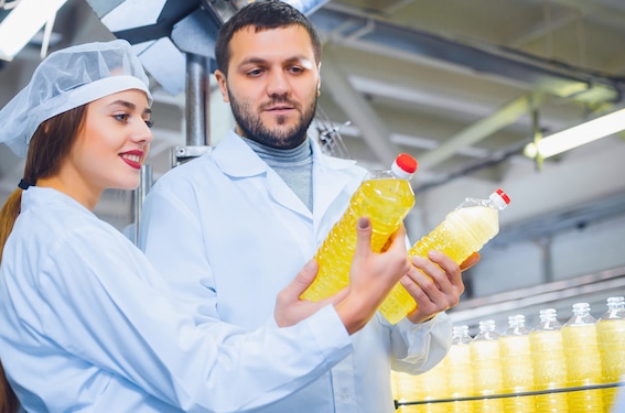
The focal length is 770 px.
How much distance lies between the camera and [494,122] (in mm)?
8077

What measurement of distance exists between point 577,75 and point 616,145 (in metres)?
2.60

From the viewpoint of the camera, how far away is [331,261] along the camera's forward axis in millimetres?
1676

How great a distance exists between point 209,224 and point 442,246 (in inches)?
23.0

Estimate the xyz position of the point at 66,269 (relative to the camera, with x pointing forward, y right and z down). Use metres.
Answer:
(1.50, -0.48, 0.12)

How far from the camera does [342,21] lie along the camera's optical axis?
231 inches

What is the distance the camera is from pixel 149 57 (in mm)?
2698

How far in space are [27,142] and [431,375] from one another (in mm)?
1402

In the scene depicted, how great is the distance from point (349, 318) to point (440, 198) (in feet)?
32.9

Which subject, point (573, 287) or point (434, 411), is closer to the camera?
point (434, 411)

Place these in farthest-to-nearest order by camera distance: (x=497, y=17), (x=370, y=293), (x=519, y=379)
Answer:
1. (x=497, y=17)
2. (x=519, y=379)
3. (x=370, y=293)

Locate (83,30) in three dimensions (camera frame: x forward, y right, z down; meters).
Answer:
(5.74, -1.70, -1.31)

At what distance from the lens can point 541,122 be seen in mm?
9498

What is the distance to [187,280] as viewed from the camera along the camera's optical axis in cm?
178

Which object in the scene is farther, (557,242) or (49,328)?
(557,242)

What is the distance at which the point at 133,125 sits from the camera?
1765 mm

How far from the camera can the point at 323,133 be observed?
2724mm

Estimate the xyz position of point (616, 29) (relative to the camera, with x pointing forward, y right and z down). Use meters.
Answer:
(7.73, 3.05, -1.78)

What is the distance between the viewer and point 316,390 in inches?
73.9

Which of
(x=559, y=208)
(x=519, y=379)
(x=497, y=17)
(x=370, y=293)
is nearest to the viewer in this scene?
(x=370, y=293)

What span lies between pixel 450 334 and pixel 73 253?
1056mm

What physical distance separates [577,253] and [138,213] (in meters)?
9.13

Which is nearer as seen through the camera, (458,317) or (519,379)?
(519,379)
